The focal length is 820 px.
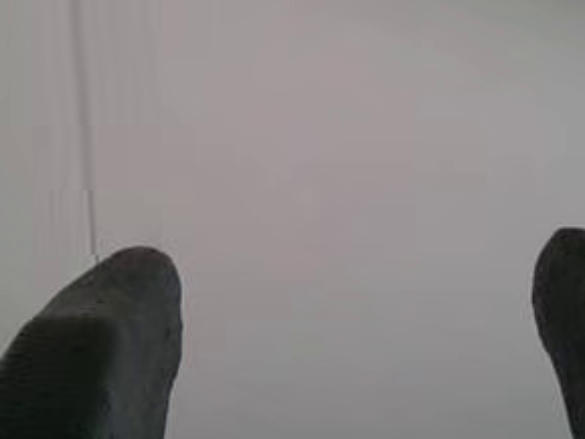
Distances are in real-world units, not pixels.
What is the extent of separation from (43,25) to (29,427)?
29.0 cm

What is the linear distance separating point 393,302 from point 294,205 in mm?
77

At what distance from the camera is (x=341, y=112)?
31.9cm

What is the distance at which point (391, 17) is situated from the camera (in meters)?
0.278

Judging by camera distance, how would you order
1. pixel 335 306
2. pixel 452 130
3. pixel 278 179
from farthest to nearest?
1. pixel 335 306
2. pixel 278 179
3. pixel 452 130

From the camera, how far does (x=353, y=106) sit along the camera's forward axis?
31.5 centimetres

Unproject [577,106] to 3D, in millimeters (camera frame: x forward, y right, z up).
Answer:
(286, 100, 40)

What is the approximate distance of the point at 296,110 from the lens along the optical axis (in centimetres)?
32.5

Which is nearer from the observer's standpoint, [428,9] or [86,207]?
[428,9]

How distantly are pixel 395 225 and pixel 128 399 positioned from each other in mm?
297

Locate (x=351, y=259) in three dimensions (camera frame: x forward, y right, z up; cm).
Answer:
(38.9, 2.8, -1.9)

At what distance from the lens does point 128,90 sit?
341 millimetres

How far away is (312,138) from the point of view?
335 millimetres

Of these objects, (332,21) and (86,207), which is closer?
(332,21)

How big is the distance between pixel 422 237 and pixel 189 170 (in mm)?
108

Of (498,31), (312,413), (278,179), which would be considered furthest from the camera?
(312,413)

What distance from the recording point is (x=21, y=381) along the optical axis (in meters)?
0.066

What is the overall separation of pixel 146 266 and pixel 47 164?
321 millimetres

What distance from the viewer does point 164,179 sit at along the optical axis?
0.379 m

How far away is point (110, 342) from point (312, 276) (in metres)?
0.338

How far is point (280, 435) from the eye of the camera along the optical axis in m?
0.558

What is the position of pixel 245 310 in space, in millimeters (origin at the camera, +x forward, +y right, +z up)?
(446, -25, -50)

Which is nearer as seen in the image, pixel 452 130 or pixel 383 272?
pixel 452 130
